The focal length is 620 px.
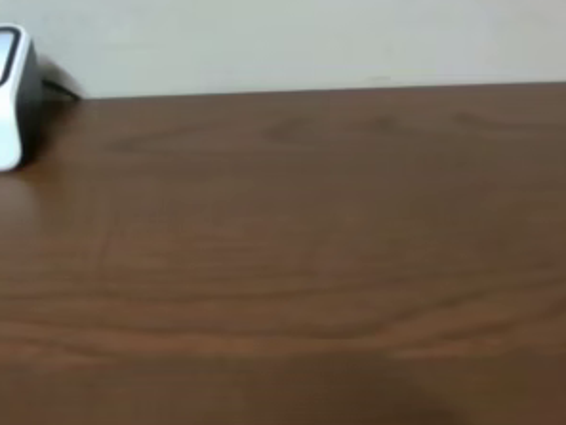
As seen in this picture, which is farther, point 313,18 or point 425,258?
point 313,18

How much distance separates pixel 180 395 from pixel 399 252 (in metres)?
0.164

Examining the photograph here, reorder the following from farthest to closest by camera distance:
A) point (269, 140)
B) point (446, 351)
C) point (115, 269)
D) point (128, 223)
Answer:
1. point (269, 140)
2. point (128, 223)
3. point (115, 269)
4. point (446, 351)

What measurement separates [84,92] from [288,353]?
396 mm

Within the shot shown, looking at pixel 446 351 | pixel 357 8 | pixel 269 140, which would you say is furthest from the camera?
pixel 357 8

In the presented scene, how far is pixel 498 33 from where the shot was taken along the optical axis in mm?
581

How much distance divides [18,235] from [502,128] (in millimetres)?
391

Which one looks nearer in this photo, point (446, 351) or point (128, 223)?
point (446, 351)

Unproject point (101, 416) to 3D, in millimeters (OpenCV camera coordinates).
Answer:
(-85, 96, 289)

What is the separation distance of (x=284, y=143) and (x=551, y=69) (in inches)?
11.13

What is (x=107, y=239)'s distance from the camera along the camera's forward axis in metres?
0.406

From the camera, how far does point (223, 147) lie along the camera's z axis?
50.9cm

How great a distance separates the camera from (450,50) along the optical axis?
0.588m

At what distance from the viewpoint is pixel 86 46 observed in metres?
0.576

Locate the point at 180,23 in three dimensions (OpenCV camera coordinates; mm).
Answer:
(-96, -176, 566)

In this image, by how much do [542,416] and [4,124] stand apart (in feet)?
1.328

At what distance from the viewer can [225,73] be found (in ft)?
1.951

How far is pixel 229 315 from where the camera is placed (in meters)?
0.345

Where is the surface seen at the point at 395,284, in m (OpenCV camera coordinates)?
(0.064, 0.042, 0.363)

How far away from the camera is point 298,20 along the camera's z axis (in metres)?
0.567

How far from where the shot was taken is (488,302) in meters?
0.351

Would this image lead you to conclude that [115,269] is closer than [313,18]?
Yes

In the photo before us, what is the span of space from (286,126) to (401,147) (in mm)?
102
